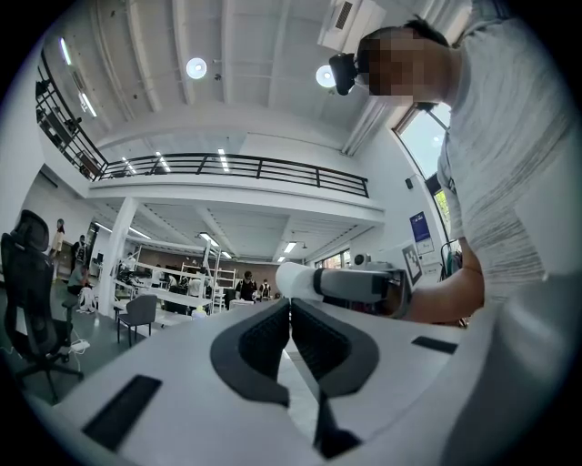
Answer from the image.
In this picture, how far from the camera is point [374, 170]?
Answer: 2.85m.
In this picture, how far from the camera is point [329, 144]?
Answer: 3.45m.
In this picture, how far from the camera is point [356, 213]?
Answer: 2.52m.
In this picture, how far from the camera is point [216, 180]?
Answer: 2.16m.
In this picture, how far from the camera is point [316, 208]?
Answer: 2.38m.
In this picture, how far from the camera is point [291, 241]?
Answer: 4.34m.
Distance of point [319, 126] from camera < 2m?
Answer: no
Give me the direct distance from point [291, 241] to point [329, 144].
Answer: 3.14m
